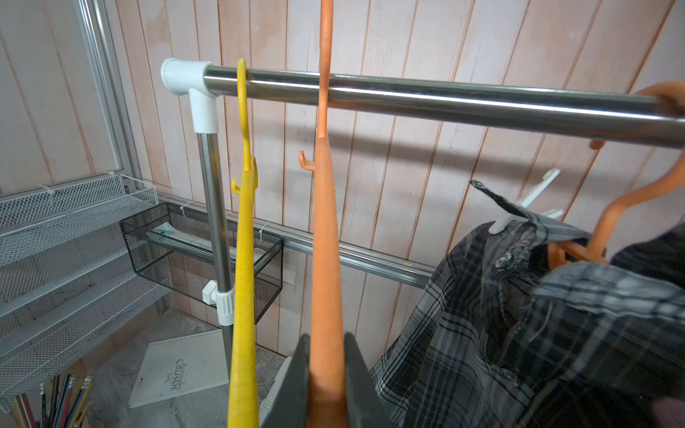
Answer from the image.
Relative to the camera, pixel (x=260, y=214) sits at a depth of 58.7 cm.
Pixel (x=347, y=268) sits 55.9 cm from the camera.
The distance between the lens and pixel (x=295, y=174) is 52.2 cm.
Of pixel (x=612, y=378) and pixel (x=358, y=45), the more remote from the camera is pixel (x=358, y=45).
